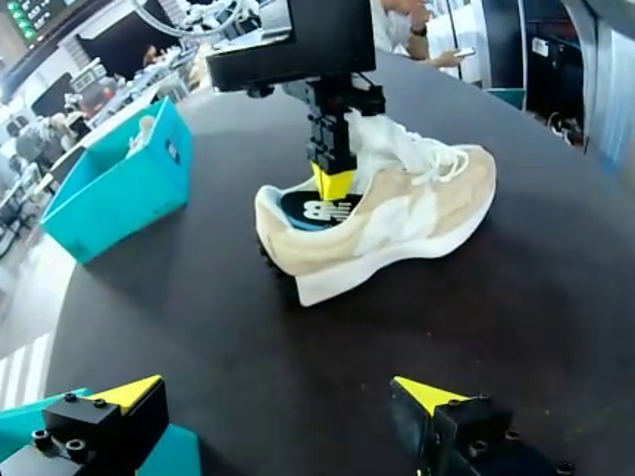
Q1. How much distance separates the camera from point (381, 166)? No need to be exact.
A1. 27 cm

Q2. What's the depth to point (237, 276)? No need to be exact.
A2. 38 cm

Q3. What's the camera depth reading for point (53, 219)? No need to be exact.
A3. 44 cm

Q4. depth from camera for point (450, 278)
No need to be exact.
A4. 30 cm

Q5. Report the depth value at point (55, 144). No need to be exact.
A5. 427 cm

